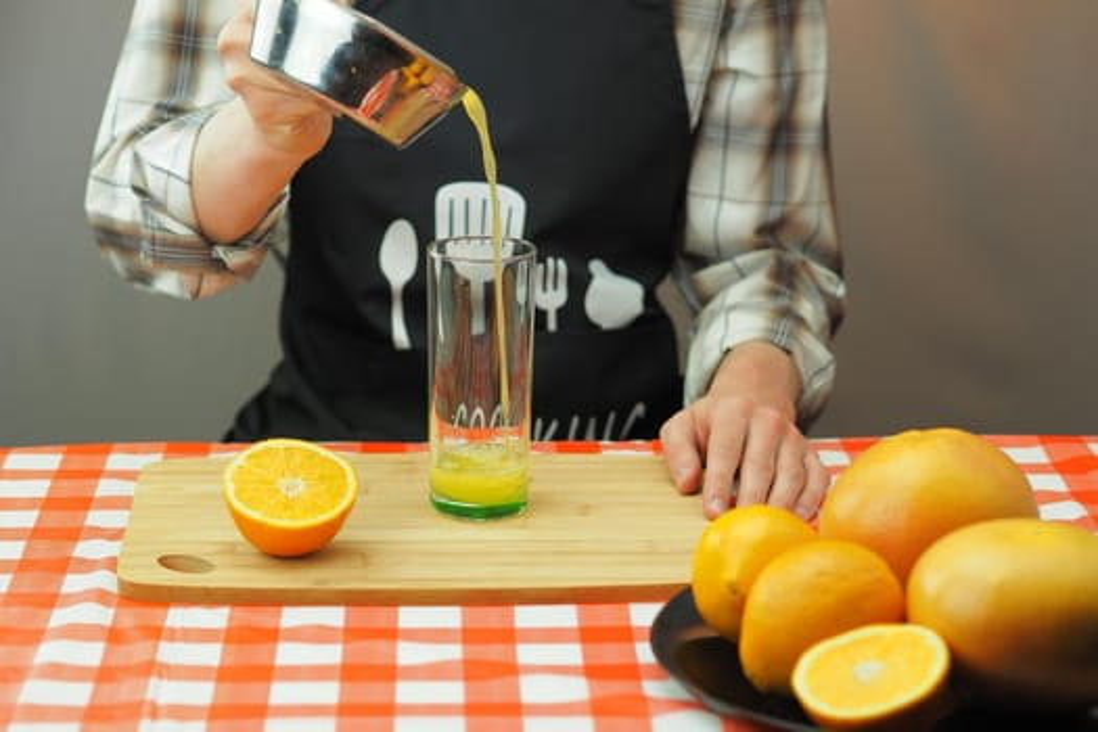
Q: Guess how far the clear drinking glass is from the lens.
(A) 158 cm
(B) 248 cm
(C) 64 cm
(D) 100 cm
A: A
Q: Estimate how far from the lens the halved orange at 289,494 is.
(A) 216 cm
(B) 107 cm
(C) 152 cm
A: C
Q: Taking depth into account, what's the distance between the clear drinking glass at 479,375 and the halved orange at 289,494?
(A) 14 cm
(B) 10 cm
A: A
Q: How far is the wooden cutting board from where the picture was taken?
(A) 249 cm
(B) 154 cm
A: B
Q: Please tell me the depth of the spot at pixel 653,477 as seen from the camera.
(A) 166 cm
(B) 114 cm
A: A
